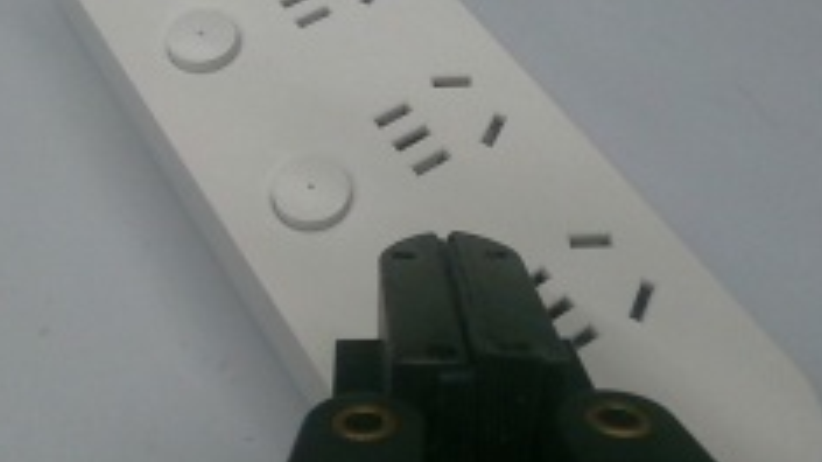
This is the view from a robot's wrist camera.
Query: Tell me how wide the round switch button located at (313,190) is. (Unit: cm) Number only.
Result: 1.4
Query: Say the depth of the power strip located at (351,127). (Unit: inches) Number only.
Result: 5.7
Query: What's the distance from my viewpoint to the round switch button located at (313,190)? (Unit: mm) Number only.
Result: 136
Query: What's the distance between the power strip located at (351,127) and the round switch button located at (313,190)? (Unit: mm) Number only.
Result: 16
